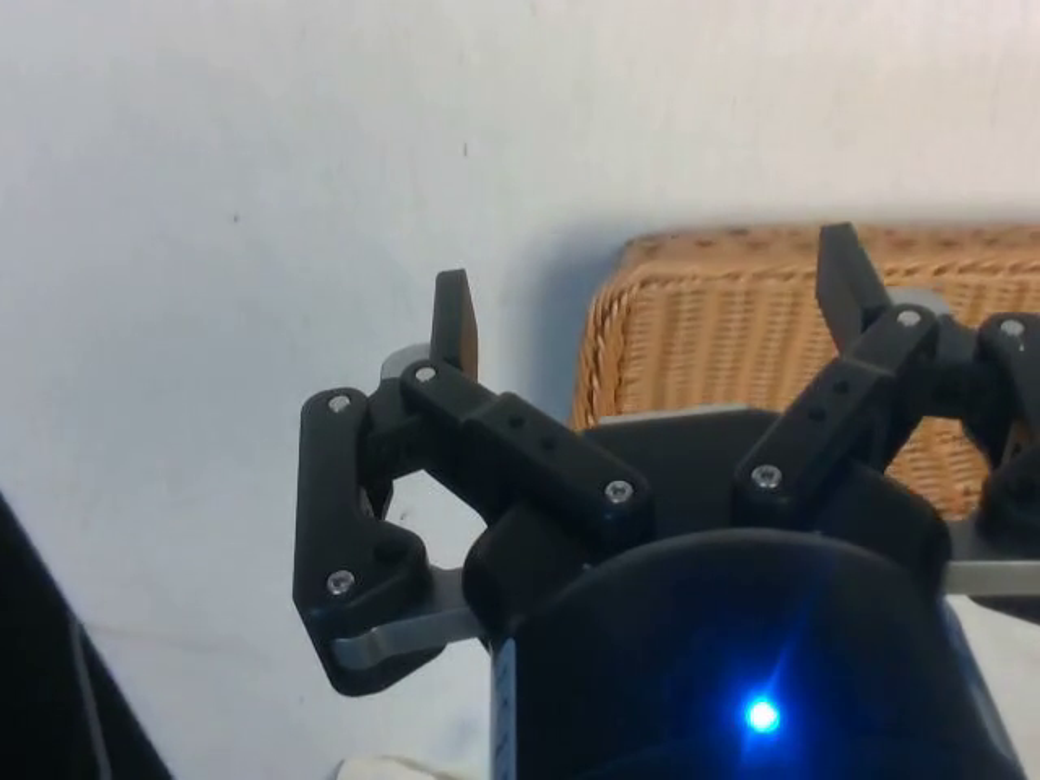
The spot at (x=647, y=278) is 6.4 centimetres above the table.
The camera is 42.5 centimetres above the table.
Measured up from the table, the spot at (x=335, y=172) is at 0.0 centimetres.
